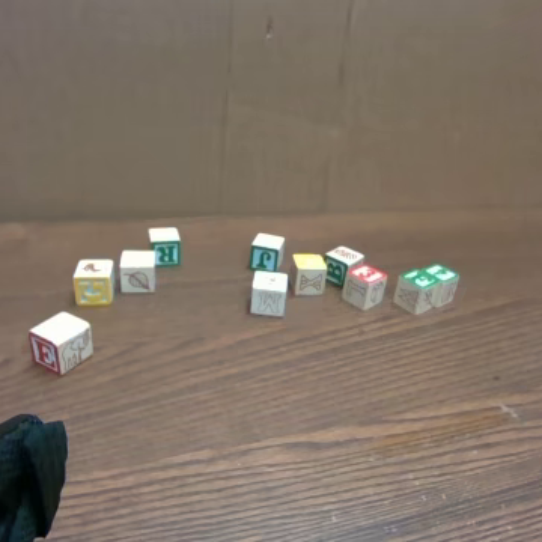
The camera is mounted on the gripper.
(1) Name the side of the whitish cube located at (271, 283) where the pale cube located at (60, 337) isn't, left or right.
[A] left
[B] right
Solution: [B]
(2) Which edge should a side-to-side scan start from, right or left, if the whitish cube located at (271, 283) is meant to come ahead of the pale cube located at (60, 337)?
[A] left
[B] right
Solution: [B]
